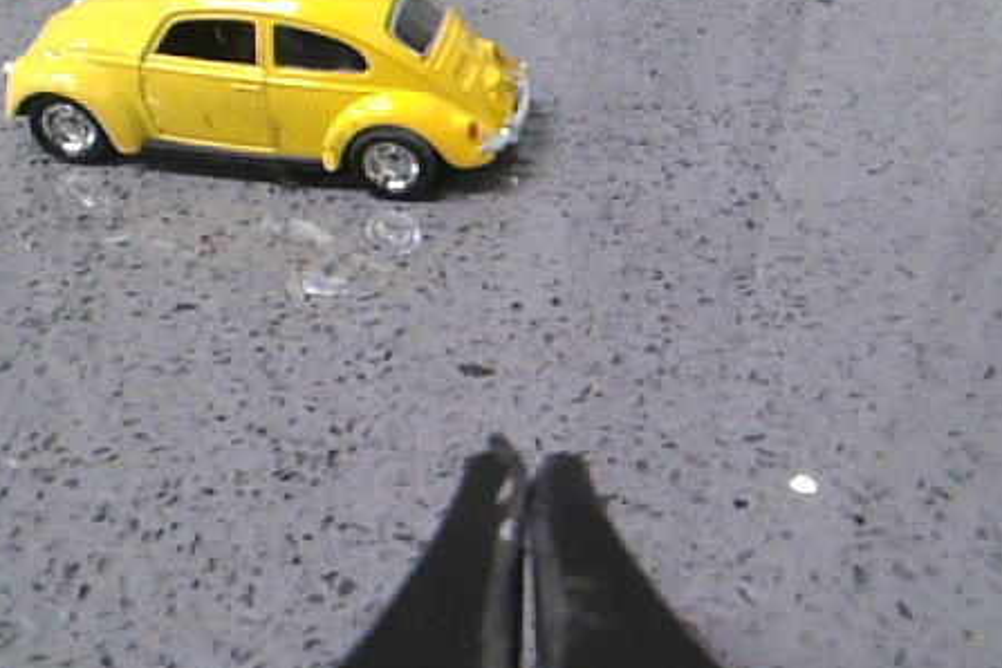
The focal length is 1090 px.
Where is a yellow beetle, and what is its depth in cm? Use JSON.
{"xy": [290, 50], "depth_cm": 22.0}
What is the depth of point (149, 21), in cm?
22.6
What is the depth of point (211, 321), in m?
0.200
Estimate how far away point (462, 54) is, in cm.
23.4
